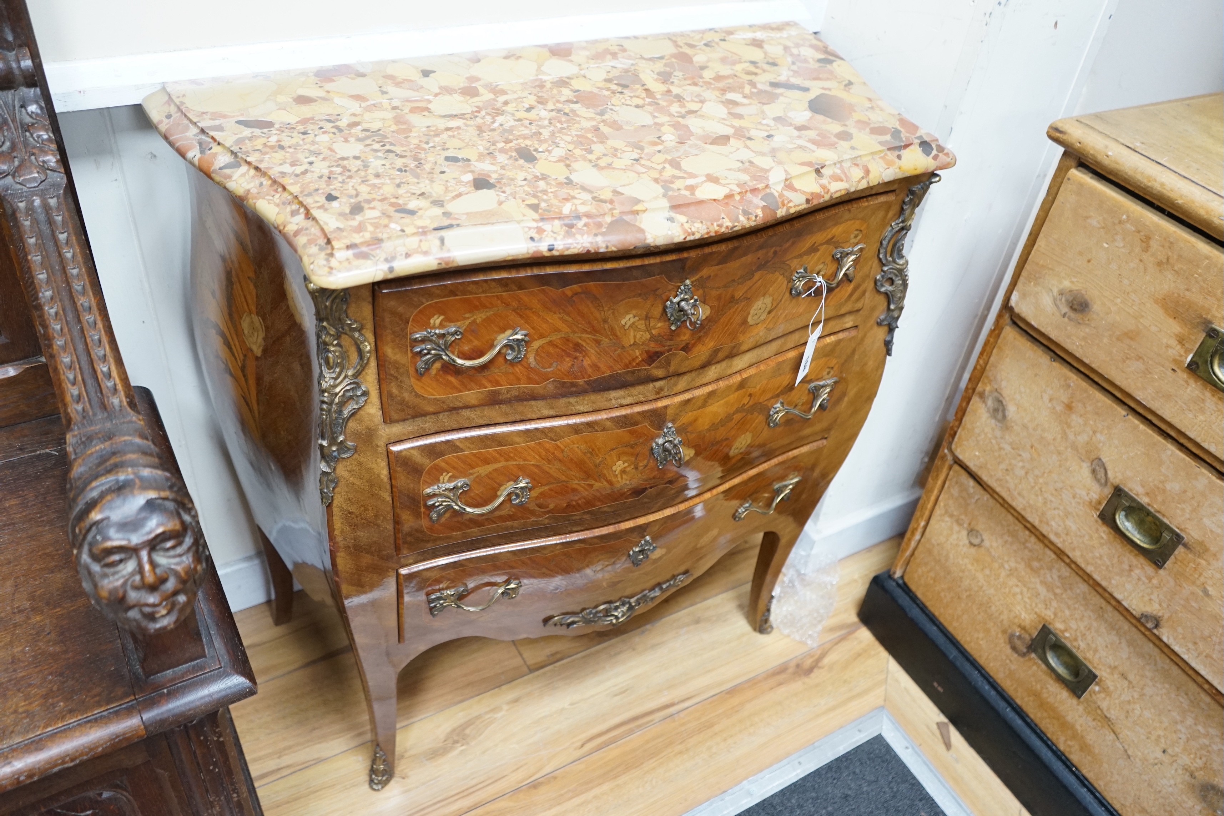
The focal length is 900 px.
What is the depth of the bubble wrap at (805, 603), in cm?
154.3
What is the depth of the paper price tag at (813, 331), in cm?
97.3
